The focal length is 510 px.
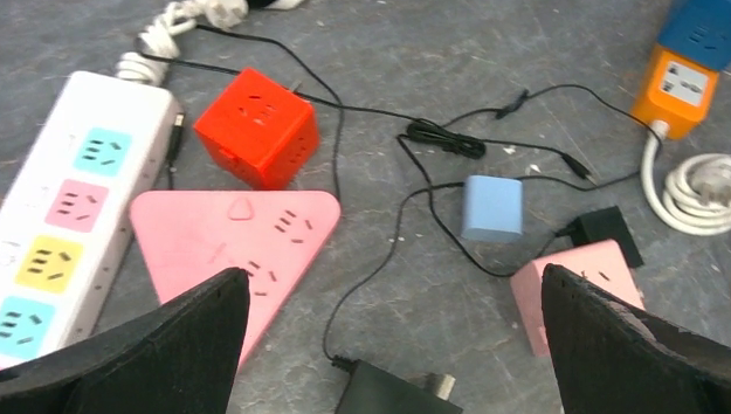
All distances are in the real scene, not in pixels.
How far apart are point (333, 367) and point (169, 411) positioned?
25.8cm

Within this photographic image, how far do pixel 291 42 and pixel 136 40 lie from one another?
0.129m

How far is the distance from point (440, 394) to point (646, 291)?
17.8 cm

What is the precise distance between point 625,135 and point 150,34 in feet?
1.285

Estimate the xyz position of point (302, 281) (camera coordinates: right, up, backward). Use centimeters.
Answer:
(-4.5, -5.3, -36.6)

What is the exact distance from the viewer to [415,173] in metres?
0.397

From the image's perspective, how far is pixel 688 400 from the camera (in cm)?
7.0

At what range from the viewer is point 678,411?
2.87 inches

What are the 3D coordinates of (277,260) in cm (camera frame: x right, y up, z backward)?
(-5.7, -3.5, -33.6)

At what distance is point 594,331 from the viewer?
10.5 cm

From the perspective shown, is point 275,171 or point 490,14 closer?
point 275,171

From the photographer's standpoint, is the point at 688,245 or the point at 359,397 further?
the point at 688,245

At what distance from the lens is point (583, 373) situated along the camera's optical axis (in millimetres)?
112

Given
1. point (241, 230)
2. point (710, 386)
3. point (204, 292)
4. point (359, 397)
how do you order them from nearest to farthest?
point (710, 386)
point (204, 292)
point (359, 397)
point (241, 230)

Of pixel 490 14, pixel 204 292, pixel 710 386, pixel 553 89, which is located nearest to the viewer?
pixel 710 386

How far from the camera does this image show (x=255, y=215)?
342mm

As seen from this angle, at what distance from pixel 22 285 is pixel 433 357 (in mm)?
271

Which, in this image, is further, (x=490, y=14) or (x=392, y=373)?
(x=490, y=14)

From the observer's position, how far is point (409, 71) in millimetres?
431

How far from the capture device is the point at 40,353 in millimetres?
321

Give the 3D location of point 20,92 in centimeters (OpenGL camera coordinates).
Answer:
(-27.3, 9.1, -42.0)

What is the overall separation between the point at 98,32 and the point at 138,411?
0.438m

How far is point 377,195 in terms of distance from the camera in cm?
39.0
